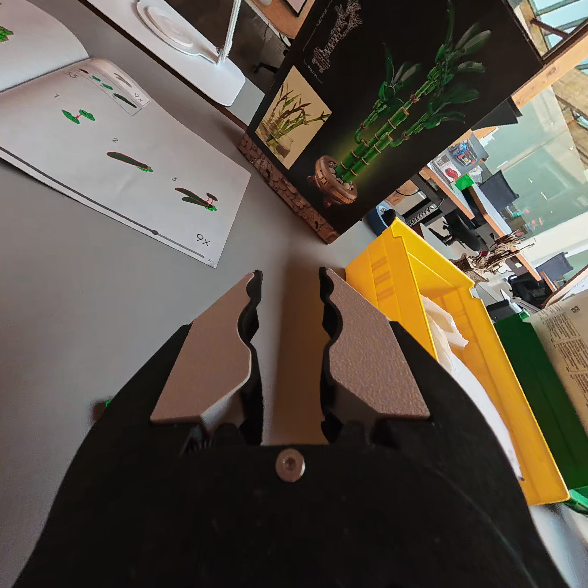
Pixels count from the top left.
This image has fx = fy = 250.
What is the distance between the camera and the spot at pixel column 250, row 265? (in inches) Around 10.5 inches
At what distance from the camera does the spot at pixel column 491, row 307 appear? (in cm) Around 69.4 centimeters
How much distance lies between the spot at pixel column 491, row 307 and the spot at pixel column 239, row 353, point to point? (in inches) Around 33.1 inches
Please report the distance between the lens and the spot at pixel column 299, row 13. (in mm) Around 282 millimeters
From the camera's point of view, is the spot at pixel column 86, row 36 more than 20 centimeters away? Yes
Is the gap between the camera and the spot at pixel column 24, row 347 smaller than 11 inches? Yes
